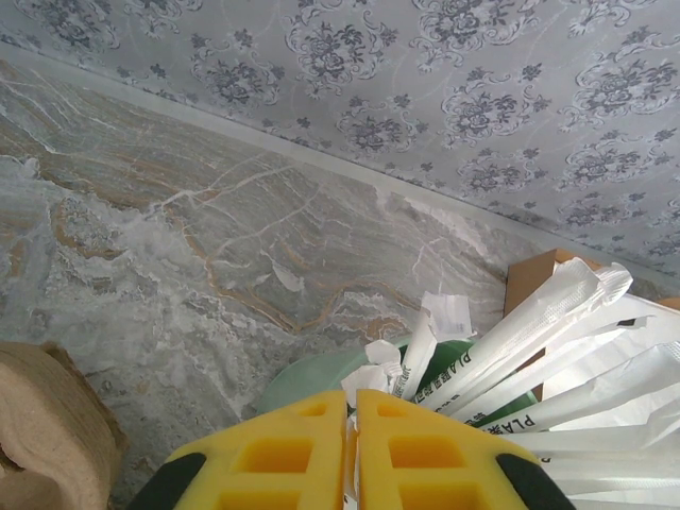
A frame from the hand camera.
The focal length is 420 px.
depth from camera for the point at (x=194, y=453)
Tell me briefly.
About 0.063 m from the camera.
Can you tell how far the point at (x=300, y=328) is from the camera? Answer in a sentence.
The depth is 0.312 m.
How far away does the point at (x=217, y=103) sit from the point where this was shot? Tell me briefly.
Close to 0.340 m.
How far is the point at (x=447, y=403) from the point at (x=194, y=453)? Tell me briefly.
Roughly 0.153 m.
